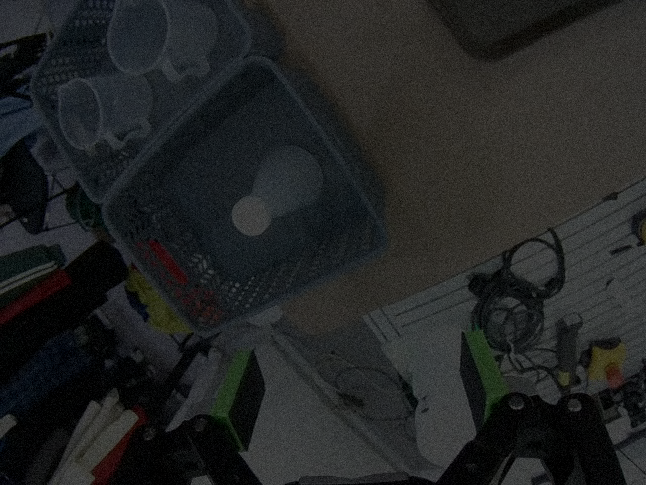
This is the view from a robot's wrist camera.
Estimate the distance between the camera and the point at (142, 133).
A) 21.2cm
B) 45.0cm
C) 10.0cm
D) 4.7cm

B

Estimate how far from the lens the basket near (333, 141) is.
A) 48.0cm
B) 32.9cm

B

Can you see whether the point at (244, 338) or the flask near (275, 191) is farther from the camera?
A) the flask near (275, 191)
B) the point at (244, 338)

B

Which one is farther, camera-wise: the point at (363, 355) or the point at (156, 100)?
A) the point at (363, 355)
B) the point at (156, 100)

A

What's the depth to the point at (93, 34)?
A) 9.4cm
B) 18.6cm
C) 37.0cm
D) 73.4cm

C

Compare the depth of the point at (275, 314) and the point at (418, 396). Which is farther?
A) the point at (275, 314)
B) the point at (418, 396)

A

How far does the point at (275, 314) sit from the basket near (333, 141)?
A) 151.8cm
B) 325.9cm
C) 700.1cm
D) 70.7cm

A

